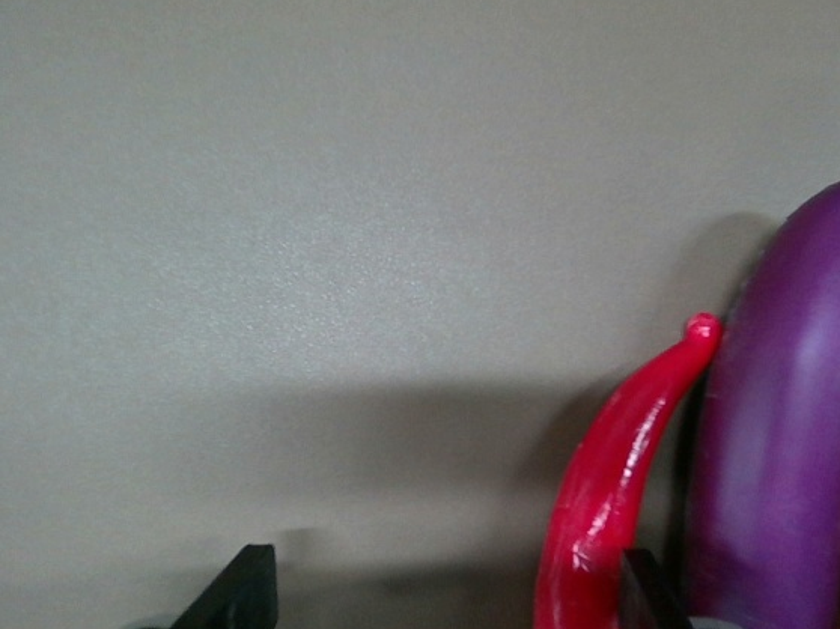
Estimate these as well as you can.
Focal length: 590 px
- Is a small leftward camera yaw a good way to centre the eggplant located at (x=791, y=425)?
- No
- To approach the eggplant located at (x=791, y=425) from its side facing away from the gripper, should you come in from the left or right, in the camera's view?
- Right
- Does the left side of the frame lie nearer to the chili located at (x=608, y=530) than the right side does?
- No
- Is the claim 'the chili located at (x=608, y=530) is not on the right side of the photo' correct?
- No
